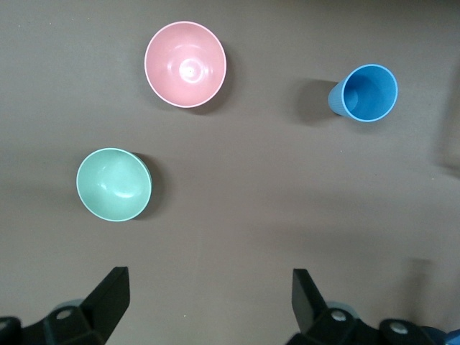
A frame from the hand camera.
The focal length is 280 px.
What would you say the width of the pink bowl at <185, 62> is? Round it. Don't use digits. Fourteen centimetres
Could you estimate how far the pink bowl at <185, 62> is from the camera? Round it. Don't use digits. Fifty centimetres
Compute the norm of the vector from the blue bowl at <113, 180> to the pink bowl at <185, 62>. Round it. Don't use digits. Twenty-six centimetres
